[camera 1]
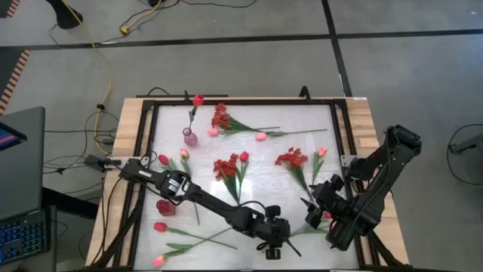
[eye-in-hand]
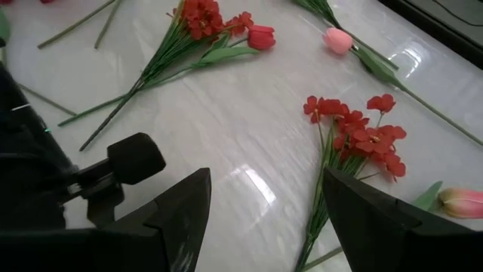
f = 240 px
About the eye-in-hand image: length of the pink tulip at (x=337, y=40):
4.7 cm
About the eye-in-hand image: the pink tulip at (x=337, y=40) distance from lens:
38.7 cm
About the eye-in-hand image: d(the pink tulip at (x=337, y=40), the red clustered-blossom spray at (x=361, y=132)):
17.6 cm
